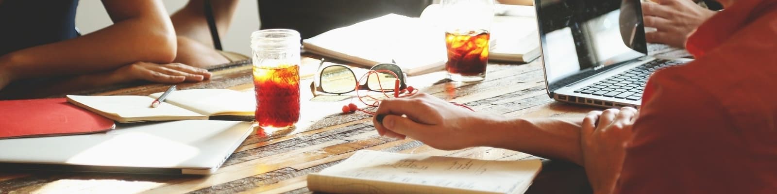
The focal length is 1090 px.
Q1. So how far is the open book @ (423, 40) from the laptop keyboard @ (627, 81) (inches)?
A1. roughly 14.8 inches

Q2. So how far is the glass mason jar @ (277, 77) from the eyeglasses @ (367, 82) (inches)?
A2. roughly 9.5 inches

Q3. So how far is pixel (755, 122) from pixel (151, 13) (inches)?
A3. roughly 45.7 inches

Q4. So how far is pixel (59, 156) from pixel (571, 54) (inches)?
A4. roughly 29.0 inches

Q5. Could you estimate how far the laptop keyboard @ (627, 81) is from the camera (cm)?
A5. roughly 159.2 centimetres

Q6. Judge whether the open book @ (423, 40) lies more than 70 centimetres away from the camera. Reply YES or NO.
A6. YES

